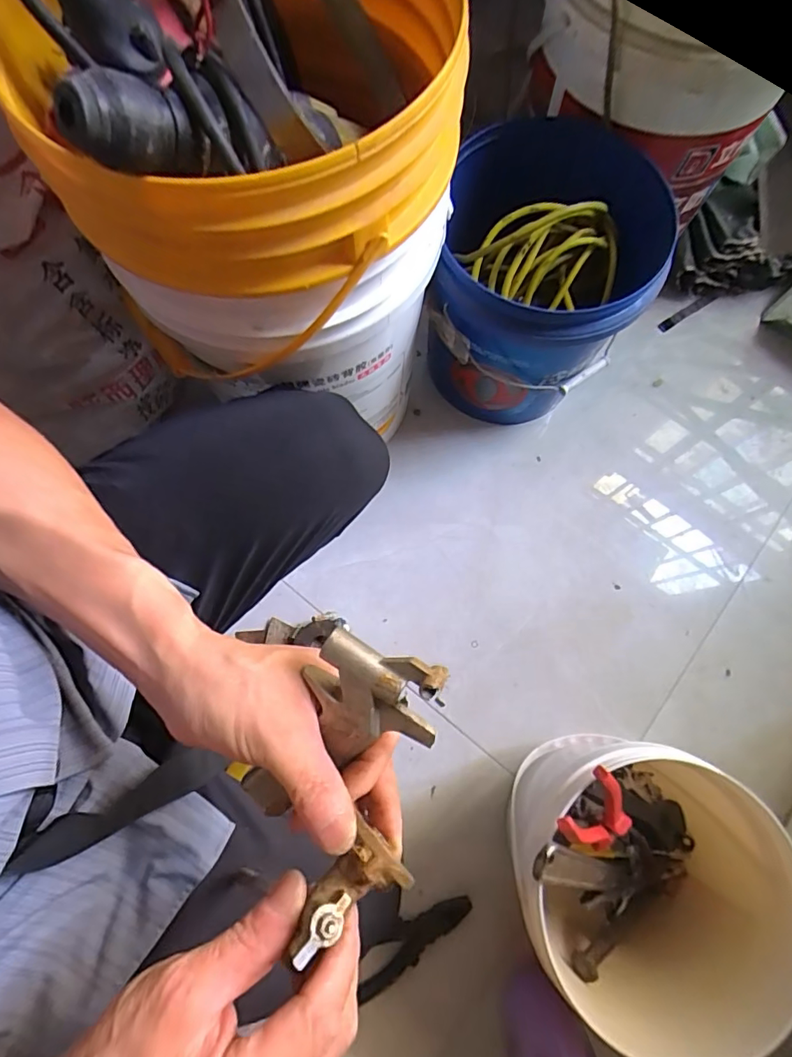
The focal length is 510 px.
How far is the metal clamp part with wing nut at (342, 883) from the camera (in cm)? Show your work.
Edge pixels: (286, 959), (405, 867)
Real size ≈ 6.9 cm
Size in pixels = sqrt((405 - 286)^2 + (959 - 867)^2) = 150 px
Depth = focal length * real size / size in pixels = 510 * 6.9 / 150 = 23.5 cm
